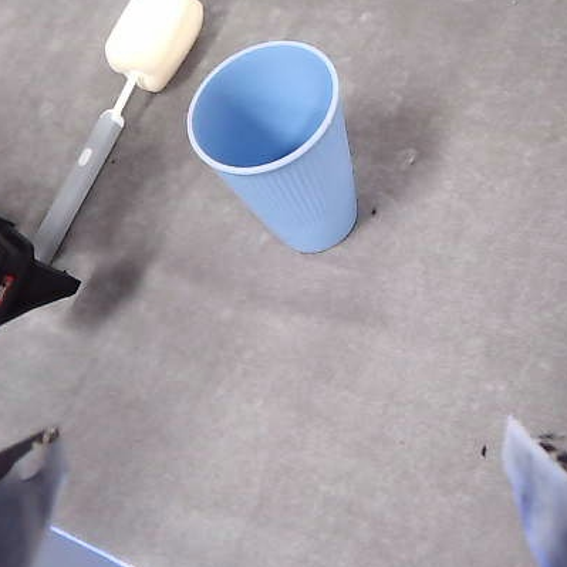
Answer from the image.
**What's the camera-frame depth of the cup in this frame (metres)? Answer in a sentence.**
As far as I can tell, the cup is 0.403 meters from the camera.

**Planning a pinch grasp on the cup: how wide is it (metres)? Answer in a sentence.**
The real width of the cup is roughly 0.076 meters.

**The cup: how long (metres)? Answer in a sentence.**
Based on the photo, the length of the cup is estimated at 0.114 meters.

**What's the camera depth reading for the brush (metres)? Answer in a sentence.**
The brush has a depth from the camera of 0.488 meters.

